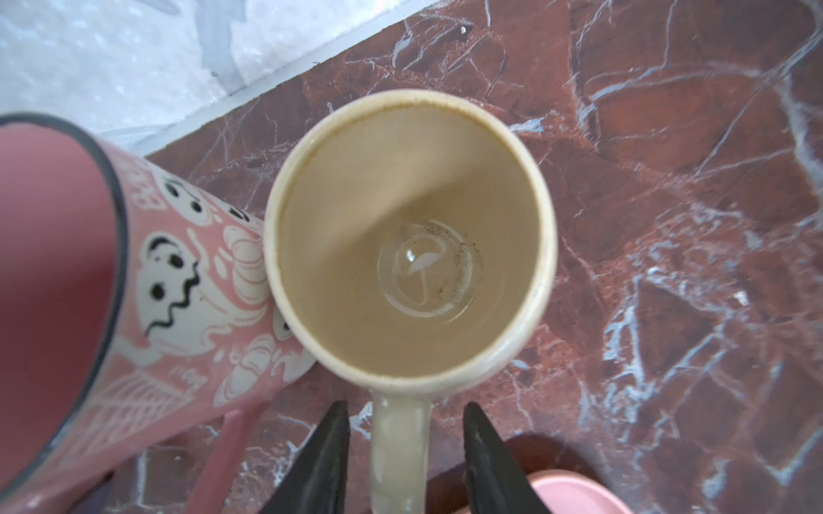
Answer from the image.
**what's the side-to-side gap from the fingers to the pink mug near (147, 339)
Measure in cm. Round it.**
6 cm to the left to line up with the pink mug near (147, 339).

